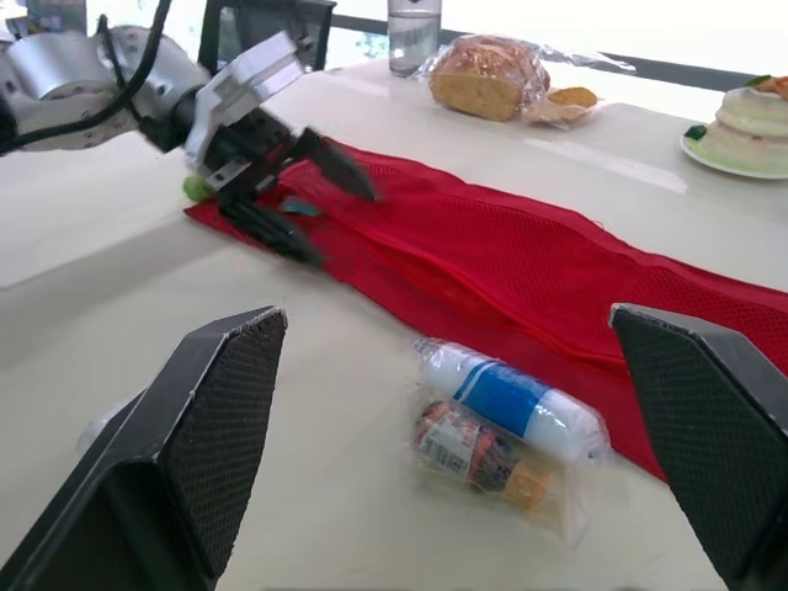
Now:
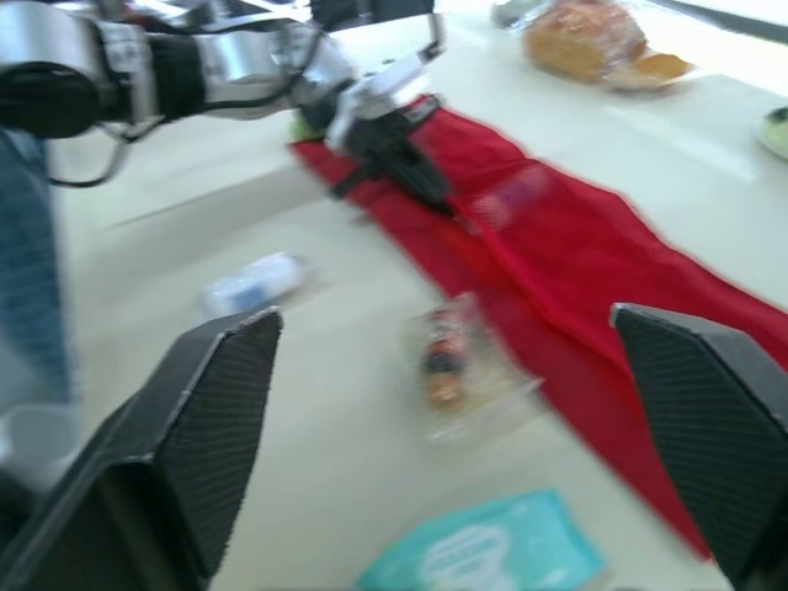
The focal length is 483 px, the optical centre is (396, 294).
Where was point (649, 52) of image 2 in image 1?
[552, 88]
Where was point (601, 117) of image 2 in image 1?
[528, 147]
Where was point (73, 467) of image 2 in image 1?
on the gripper
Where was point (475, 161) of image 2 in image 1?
[416, 196]
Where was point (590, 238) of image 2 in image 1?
[570, 260]
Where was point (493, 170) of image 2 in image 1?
[438, 202]
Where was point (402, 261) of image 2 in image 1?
[355, 316]
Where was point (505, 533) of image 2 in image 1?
out of view
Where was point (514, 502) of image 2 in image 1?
out of view
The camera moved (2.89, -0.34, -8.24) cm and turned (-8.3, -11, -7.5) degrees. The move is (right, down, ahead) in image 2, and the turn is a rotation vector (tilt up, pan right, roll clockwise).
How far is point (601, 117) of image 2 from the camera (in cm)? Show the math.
Match in image 1: (528, 147)
Lens distortion: small
Without the rotation = (528, 147) rotated by (8.3, 11, 7.5) degrees = (672, 79)
Parallax in x = 672 - 601 = 71 px
Pixels from centre = 672 - 396 = 276 px
Depth = (focal length · move right - pixels from centre · move ahead) / parallax = (483 · 2.89 - 276 · (-8.24)) / 71 = (1395.87 - (-2274.24)) / 71 = 3670.11 / 71 = 51.7 cm
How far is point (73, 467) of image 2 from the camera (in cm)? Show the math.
Match in image 1: it moves with the camera, so can't triangulate
Estimated depth ≈ 5.7 cm
